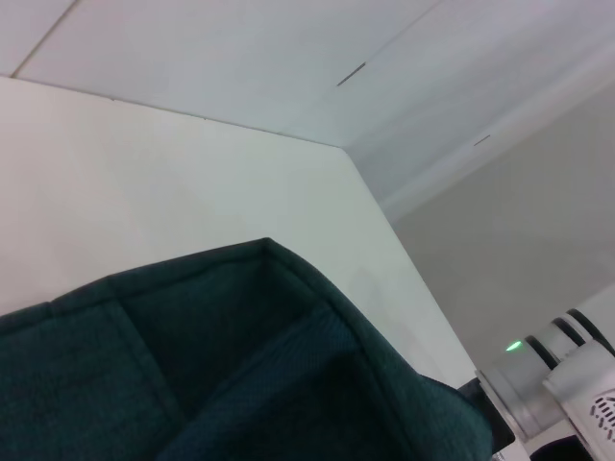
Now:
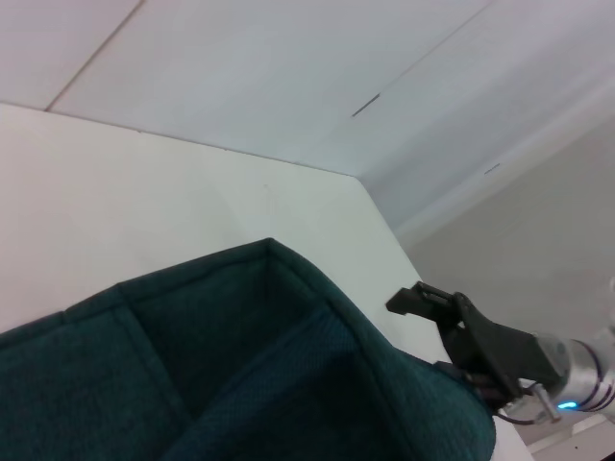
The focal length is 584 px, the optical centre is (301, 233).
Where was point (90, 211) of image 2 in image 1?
[59, 183]
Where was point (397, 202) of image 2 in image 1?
[384, 173]
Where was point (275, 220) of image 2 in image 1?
[257, 192]
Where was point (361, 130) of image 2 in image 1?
[347, 100]
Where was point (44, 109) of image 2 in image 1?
[10, 74]
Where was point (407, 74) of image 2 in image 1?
[394, 42]
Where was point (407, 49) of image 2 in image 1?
[394, 16]
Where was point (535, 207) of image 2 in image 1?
[524, 180]
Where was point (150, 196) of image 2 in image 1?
[124, 167]
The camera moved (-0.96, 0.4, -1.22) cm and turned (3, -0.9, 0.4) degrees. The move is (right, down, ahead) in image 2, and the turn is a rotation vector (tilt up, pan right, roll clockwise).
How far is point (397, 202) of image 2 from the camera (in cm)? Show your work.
Match in image 1: (384, 173)
Lens distortion: small
With the camera's turn undone = (384, 173) rotated by (-3, 0.9, -0.4) degrees = (393, 203)
Parallax in x = 393 - 397 = -4 px, too small to triangulate
Depth by eye ≈ 119.1 cm
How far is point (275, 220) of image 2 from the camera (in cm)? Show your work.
Match in image 1: (257, 192)
Lens distortion: small
With the camera's turn undone = (257, 192) rotated by (-3, 0.9, -0.4) degrees = (266, 223)
Parallax in x = 266 - 275 = -9 px, too small to triangulate
Depth by eye ≈ 66.3 cm
